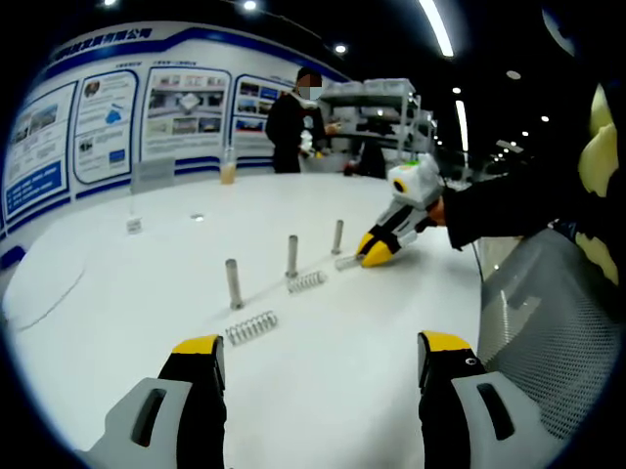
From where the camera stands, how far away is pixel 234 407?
0.352 ft

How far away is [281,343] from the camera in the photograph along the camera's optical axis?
0.576 feet

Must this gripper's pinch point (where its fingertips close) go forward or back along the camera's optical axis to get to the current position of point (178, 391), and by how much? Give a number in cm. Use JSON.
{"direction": "back", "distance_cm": 6.8}

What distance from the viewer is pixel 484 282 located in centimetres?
28.8

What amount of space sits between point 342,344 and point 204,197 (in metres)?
0.655

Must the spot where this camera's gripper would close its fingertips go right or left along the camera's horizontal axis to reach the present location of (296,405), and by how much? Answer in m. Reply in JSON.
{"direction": "left", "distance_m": 0.019}

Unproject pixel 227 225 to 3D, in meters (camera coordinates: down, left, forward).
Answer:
(-0.032, 0.197, 0.424)

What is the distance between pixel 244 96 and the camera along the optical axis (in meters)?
1.812

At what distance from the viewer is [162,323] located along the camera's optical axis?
163mm

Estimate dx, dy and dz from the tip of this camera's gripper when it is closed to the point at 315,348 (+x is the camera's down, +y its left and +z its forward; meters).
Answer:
(0.043, 0.006, 0.060)

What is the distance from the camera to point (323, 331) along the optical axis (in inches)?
7.69

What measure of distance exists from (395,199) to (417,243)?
0.146 meters

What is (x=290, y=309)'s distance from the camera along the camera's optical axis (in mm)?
221

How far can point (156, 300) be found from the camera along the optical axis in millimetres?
189

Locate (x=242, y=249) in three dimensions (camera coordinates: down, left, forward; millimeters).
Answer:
(17, 127, 334)

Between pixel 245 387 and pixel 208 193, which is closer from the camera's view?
pixel 245 387

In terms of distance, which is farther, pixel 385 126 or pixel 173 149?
pixel 385 126

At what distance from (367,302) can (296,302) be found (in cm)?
8.6

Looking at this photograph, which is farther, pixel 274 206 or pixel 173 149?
pixel 173 149

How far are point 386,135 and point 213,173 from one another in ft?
6.505

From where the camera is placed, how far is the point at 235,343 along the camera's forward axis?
0.541 feet

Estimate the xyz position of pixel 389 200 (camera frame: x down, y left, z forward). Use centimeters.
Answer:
(-16.8, -31.0, 84.5)

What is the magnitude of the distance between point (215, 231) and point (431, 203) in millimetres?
405

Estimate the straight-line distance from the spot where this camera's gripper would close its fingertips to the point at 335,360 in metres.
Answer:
0.070

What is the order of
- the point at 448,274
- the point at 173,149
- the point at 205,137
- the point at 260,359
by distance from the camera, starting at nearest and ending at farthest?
the point at 260,359 → the point at 448,274 → the point at 173,149 → the point at 205,137

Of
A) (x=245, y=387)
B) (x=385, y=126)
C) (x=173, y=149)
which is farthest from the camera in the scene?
(x=385, y=126)

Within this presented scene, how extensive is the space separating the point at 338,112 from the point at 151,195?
9.938 ft
